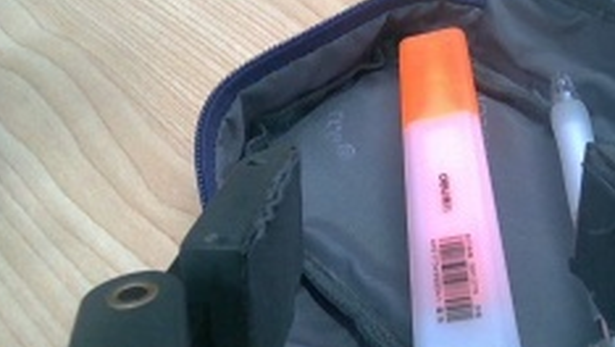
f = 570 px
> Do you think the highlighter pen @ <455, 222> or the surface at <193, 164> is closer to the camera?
The highlighter pen @ <455, 222>.
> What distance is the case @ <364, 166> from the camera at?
0.188 metres.
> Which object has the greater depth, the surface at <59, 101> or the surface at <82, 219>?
The surface at <59, 101>.
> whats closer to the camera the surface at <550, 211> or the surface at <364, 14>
The surface at <550, 211>.
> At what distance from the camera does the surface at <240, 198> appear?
0.085 metres.
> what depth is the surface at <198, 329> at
0.074 metres.
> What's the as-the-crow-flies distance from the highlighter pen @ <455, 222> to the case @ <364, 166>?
0.048 metres.
